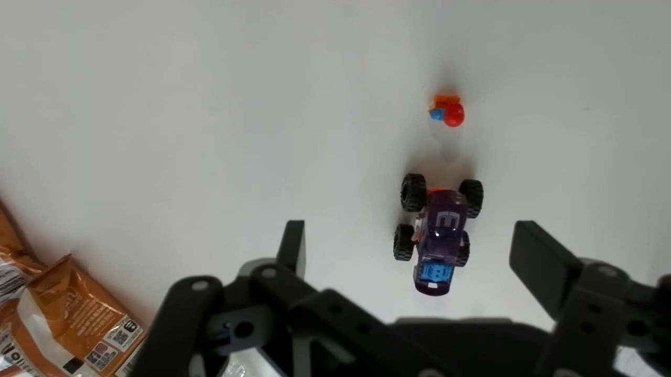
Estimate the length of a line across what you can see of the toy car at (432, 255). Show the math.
Actual size ≈ 7.2 cm
Edges: (427, 294), (442, 188)
Size in pixels = √((442 − 427)² + (294 − 188)²) = 107 px
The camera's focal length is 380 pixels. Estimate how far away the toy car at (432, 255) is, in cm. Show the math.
Distance from the camera = focal length × actual size ÷ size in pixels = 380 × 7.2 ÷ 107 = 25.6 cm
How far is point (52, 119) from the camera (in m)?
0.279
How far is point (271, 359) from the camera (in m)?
0.111
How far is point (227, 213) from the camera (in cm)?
30.0
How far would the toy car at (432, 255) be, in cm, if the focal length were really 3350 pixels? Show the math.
Distance from the camera = focal length × actual size ÷ size in pixels = 3350 × 7.2 ÷ 107 = 225.4 cm
